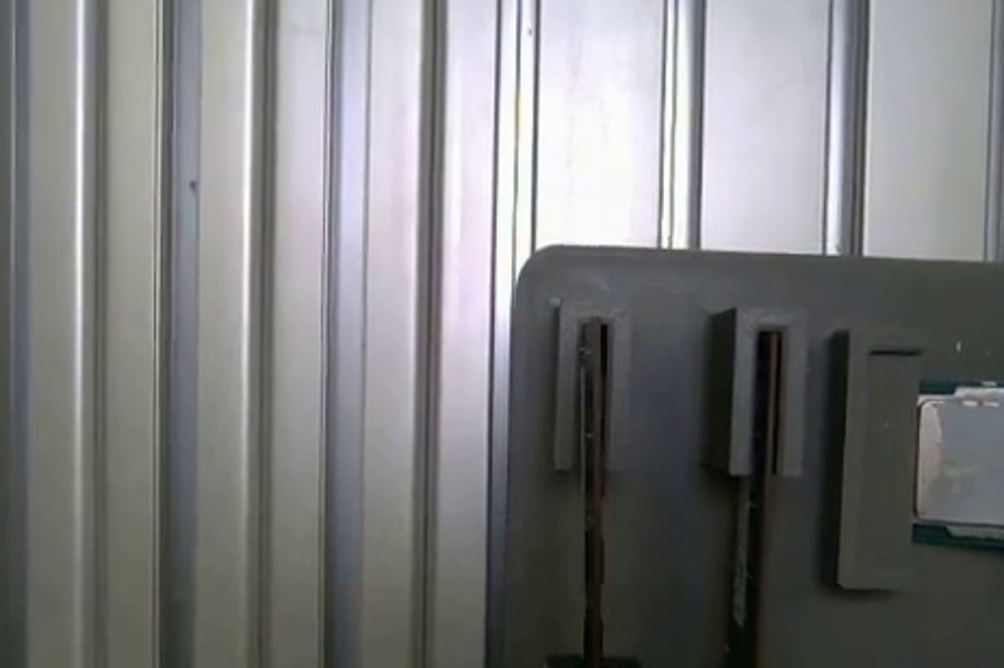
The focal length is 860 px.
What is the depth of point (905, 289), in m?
0.20
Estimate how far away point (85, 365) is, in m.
0.20
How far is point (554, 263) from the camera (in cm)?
19.6
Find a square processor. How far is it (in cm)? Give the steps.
Position in the image: (998, 441)
Opposite edges: (993, 546), (1000, 382)
Apparent size = sqrt((1000 - 993)^2 + (546 - 382)^2) = 164 px
True size: about 3.7 cm
Depth = focal length * true size / apparent size = 860 * 3.7 / 164 = 19.4 cm
